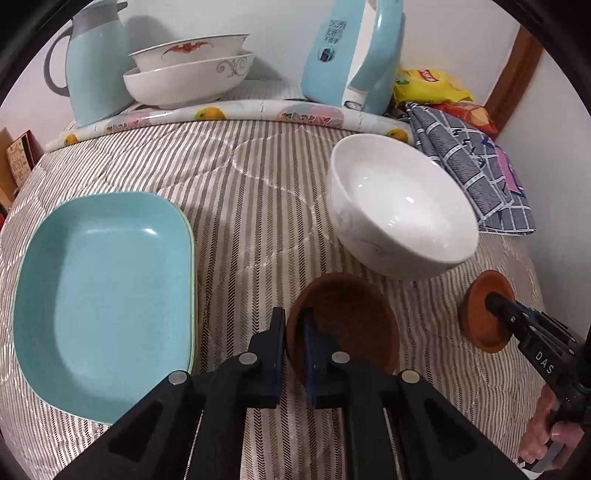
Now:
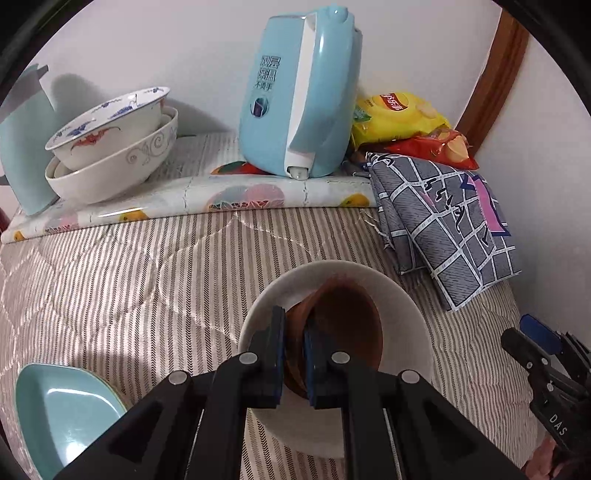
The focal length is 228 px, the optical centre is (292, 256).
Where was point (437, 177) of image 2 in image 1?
[463, 129]
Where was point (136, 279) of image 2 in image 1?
[210, 154]
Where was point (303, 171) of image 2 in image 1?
[357, 106]
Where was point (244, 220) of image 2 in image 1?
[309, 131]
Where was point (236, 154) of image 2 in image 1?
[297, 94]
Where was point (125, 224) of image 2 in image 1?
[198, 122]
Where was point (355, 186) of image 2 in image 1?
[398, 123]
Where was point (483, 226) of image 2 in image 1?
[502, 179]
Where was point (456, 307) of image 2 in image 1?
[484, 216]
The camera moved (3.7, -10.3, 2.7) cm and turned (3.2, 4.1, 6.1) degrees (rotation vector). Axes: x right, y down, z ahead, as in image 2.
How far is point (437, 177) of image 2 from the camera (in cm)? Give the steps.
In image 1: (463, 129)
Lens distortion: too large to triangulate
Estimated depth: about 22.5 cm
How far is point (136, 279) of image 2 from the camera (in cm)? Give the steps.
In image 1: (210, 154)
Lens distortion: too large to triangulate
Estimated depth: about 17.5 cm
